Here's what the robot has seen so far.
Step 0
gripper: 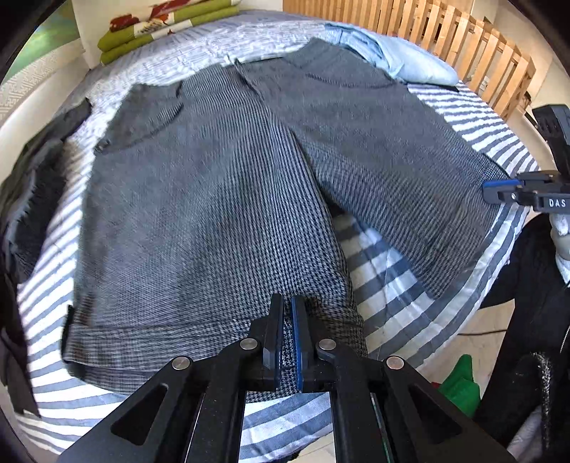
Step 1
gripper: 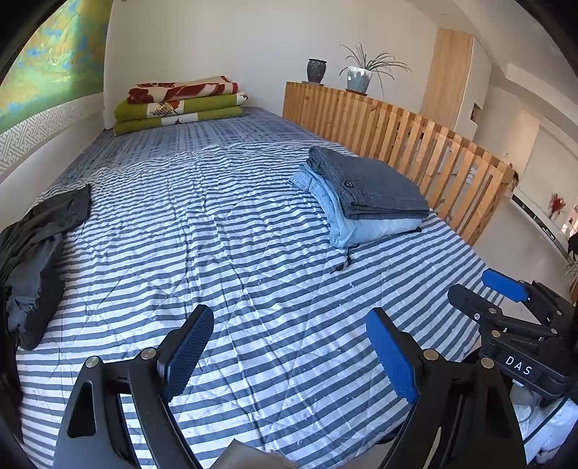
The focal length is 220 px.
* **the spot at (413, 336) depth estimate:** 31.6 centimetres
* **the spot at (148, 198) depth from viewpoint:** 49.1 centimetres
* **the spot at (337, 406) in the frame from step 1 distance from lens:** 23.3 centimetres
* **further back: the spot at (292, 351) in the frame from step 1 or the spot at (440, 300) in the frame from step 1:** the spot at (440, 300) in the frame from step 1
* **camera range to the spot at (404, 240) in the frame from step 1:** 49.6 centimetres
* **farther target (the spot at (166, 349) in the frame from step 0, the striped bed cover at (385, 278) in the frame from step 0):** the striped bed cover at (385, 278) in the frame from step 0
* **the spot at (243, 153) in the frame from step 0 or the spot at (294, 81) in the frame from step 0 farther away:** the spot at (294, 81) in the frame from step 0
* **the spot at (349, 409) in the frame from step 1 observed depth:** 22.9 centimetres
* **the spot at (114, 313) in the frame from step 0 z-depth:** 12.1 centimetres
